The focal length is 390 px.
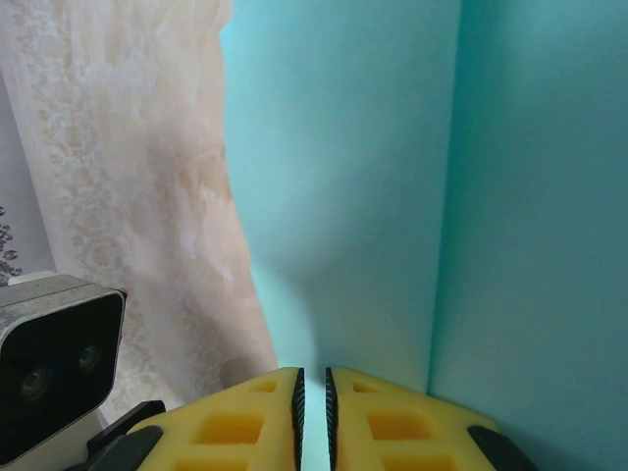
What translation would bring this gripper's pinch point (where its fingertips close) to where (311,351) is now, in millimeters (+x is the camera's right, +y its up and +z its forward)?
(-1, 7, 6)

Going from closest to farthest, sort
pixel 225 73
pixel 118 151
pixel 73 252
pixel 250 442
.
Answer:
pixel 250 442
pixel 225 73
pixel 118 151
pixel 73 252

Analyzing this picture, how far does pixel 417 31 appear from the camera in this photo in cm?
6.1

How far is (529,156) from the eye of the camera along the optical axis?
0.052 metres

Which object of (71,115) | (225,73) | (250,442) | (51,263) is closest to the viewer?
(250,442)

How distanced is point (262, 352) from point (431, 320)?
0.226ft

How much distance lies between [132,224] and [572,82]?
197mm

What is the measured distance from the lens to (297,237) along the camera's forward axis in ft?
0.310

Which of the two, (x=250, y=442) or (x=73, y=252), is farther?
(x=73, y=252)

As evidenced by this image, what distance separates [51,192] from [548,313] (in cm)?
44.9

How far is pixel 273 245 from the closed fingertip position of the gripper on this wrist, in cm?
3.7

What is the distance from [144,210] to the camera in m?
0.180

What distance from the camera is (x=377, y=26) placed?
6.6cm

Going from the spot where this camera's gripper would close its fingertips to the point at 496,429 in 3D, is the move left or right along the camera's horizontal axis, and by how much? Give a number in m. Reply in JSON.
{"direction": "right", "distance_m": 0.030}

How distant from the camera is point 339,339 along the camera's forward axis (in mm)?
90

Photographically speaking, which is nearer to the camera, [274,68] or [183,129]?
[274,68]

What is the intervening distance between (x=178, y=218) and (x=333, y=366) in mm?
91

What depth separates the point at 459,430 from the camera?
6.2 centimetres

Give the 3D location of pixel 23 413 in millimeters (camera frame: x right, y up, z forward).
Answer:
(-84, -50, 110)

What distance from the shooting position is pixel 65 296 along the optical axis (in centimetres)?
12.2

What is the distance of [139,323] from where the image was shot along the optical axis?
23.7 centimetres

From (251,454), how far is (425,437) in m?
0.031

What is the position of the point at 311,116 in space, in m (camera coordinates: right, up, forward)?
(-0.001, 0.026, 0.083)

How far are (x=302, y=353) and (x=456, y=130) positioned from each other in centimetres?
6.8

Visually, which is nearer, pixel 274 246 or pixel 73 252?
pixel 274 246

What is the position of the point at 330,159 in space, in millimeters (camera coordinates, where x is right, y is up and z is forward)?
(3, 17, 81)

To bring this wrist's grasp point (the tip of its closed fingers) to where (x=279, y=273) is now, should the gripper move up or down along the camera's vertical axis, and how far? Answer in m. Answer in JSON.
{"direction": "up", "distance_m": 0.026}
